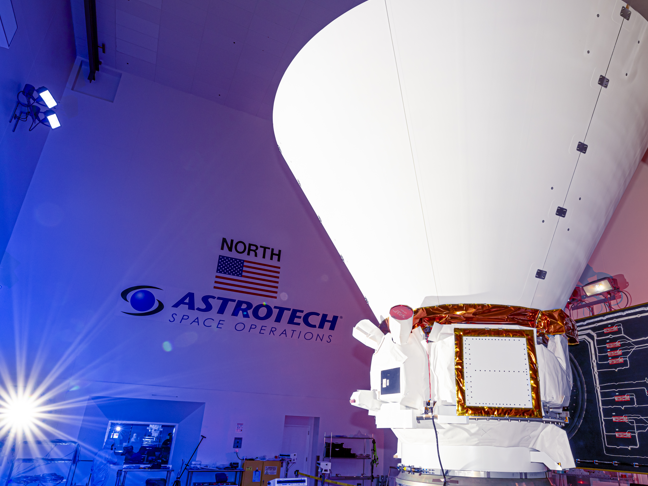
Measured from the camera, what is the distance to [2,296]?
7.82 m

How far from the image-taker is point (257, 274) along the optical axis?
32.2 ft

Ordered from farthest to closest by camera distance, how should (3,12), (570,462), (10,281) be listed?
(10,281)
(3,12)
(570,462)

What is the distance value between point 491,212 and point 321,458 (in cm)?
832

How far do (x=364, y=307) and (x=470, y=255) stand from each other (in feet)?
27.6

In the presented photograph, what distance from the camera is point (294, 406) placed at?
942cm

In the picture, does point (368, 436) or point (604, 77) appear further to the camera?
point (368, 436)

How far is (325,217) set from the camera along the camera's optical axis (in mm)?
3107

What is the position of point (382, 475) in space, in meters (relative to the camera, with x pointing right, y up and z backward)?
(1.33, -5.19, -9.75)

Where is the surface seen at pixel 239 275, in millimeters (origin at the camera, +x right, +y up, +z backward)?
(-1702, -707, -9668)

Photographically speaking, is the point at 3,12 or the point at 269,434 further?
the point at 269,434

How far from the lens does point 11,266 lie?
7928mm

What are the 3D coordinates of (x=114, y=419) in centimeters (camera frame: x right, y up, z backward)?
(-372, -321, -844)

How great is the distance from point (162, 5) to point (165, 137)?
2422 millimetres

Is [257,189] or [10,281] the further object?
[257,189]

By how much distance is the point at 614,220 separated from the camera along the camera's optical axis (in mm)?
5749

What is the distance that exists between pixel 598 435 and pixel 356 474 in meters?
8.08

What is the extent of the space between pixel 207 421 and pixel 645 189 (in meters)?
8.14

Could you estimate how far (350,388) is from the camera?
10012 mm

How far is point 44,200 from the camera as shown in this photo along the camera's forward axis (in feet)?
27.5

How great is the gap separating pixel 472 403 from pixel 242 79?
29.4 ft

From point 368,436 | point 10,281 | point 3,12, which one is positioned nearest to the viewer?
point 3,12

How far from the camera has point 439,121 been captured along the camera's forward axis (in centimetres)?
243
